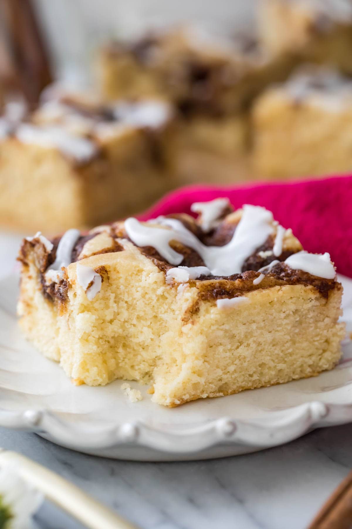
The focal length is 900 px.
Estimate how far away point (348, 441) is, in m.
0.225
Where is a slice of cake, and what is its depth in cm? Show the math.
Position in the image: (182, 302)
Edge pixels: (21, 296), (340, 310)
Apparent size = √((340 − 21)² + (310 − 296)²) = 319 px
Real size ≈ 8.5 cm
Depth = focal length × real size / apparent size = 900 × 8.5 / 319 = 24.0 cm
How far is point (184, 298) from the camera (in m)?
0.230
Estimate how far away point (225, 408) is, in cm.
22.8
